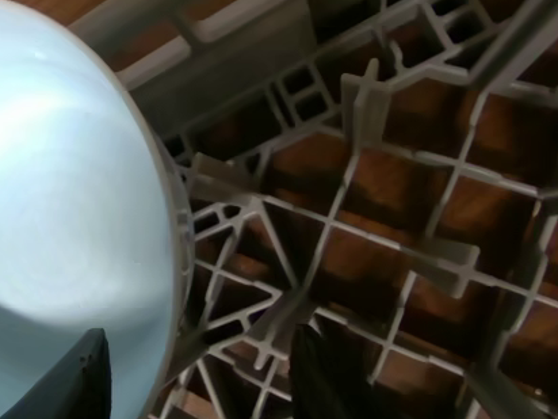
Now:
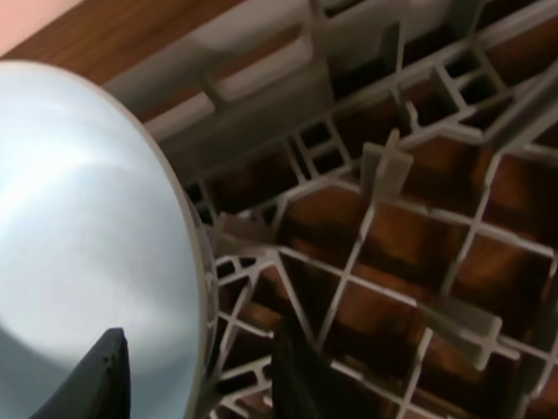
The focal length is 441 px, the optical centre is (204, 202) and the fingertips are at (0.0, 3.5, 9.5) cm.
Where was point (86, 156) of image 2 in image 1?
[53, 100]
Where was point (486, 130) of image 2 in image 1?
[472, 69]
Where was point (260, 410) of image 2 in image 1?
[246, 357]
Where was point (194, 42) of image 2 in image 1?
out of view
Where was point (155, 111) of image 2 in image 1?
[129, 55]
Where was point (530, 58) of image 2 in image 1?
out of view
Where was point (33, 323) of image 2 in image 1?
[9, 283]
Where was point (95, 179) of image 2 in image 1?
[65, 125]
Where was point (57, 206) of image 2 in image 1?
[29, 153]
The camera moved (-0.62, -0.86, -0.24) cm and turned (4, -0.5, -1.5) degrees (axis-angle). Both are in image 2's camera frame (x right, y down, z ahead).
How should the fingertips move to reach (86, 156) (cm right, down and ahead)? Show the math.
Match in image 1: (53, 100)
Lens distortion: small
With the camera's turn undone = (53, 100) rotated by (-4, 0.5, 1.5) degrees = (62, 128)
Disparity in y = 128 - 156 = -28 px
Pixels from centre = 128 - 202 = -74 px
Depth = (focal length · move down - pixels from centre · move ahead) / disparity = (441 · (-0.86) - (-74) · (-0.24)) / (-28) = (-379.26 - 17.76) / (-28) = -397.02 / (-28) = 14.2 cm
Right of the camera = (x - centre x) · depth / focal length = (86 - 204) · 14.2 / 441 = -3.8 cm
Down from the camera = (y - centre y) · depth / focal length = (156 - 202) · 14.2 / 441 = -1.5 cm
Offset = (right, down, depth) - fingertips = (-3.8, -1.5, 14.2) - (0.0, 3.5, 9.5) = (-3.8, -5.0, 4.7) cm
If I closed now, would that point be between the fingertips? no
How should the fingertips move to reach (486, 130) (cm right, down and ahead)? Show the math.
Match in image 1: (472, 69)
Lens distortion: small
With the camera's turn undone = (472, 69) rotated by (-4, 0.5, 1.5) degrees = (475, 108)
Disparity in y = 108 - 130 = -22 px
Pixels from centre = 108 - 202 = -94 px
Depth = (focal length · move down - pixels from centre · move ahead) / disparity = (441 · (-0.86) - (-94) · (-0.24)) / (-22) = (-379.26 - 22.56) / (-22) = -401.82 / (-22) = 18.3 cm
Right of the camera = (x - centre x) · depth / focal length = (486 - 204) · 18.3 / 441 = 11.7 cm
Down from the camera = (y - centre y) · depth / focal length = (130 - 202) · 18.3 / 441 = -3.0 cm
Offset = (right, down, depth) - fingertips = (11.7, -3.0, 18.3) - (0.0, 3.5, 9.5) = (11.7, -6.5, 8.8) cm
If I closed now, would that point be between the fingertips? no
